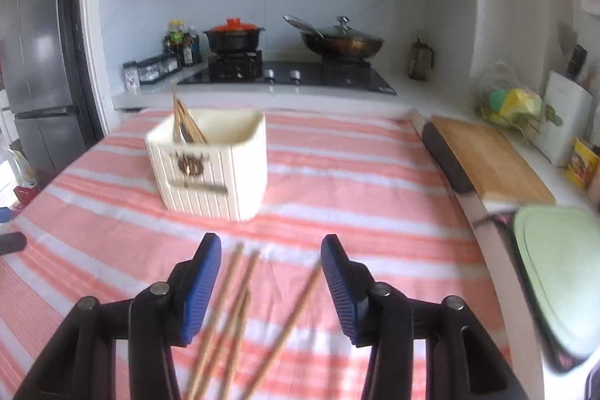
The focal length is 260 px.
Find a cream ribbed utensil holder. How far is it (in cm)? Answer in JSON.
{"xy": [211, 170], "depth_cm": 33.3}
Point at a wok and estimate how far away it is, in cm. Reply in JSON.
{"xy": [342, 43], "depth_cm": 76.2}
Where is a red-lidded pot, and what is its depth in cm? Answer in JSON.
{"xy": [234, 35], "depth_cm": 86.4}
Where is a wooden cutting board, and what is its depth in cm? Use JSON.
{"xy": [489, 161], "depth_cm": 35.9}
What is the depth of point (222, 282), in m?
0.288
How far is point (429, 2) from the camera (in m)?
0.832
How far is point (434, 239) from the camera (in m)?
0.322
